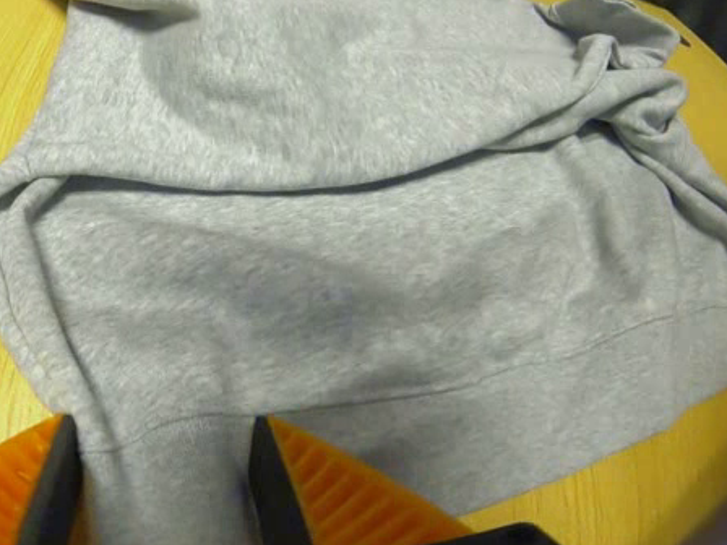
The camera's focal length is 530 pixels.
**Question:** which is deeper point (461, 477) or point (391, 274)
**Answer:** point (391, 274)

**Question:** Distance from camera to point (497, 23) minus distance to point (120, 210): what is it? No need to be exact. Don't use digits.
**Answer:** fifteen centimetres

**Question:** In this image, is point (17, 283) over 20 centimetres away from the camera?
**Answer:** nope

